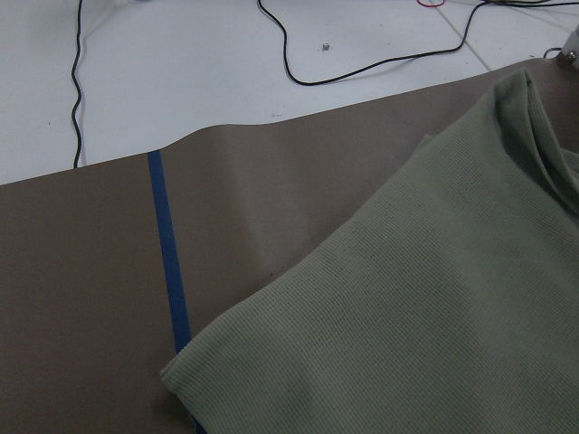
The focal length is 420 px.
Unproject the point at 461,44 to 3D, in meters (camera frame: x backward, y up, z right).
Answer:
(-0.564, 0.235, 0.230)

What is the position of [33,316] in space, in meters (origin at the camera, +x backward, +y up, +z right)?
(-0.262, -0.060, -0.160)

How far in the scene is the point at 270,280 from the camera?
0.274 metres

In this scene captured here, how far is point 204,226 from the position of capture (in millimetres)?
295

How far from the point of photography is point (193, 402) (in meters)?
0.232

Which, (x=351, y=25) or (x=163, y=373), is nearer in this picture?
(x=163, y=373)

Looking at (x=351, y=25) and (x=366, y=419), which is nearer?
(x=366, y=419)

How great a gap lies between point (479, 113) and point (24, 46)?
1.962ft

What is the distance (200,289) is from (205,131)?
0.440 feet

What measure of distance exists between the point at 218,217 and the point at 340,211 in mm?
87

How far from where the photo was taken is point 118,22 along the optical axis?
61.0 centimetres

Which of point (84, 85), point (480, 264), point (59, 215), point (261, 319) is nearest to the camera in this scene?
point (261, 319)

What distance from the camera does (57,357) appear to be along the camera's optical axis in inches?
9.77

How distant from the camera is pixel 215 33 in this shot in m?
0.591

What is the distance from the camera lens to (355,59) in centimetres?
55.3

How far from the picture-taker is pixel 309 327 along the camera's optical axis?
253 millimetres

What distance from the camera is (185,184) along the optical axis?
0.314m

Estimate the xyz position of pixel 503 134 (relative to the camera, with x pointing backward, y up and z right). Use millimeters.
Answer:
(-327, 66, 166)

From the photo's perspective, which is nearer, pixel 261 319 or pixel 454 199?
pixel 261 319

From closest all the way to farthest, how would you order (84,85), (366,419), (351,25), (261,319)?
(366,419)
(261,319)
(84,85)
(351,25)

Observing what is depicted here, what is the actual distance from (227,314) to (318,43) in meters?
0.443

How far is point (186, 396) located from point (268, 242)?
0.352ft

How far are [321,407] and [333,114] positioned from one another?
226 millimetres
